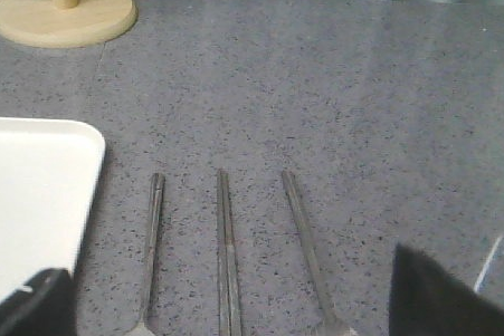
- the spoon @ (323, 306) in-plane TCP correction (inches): right by 2.1; down by 5.0
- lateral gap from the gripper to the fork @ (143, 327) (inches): left by 1.9
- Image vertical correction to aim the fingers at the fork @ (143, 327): down
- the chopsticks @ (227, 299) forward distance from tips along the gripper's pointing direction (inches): 7.0
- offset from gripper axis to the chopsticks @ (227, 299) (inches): left by 0.1; down by 5.0
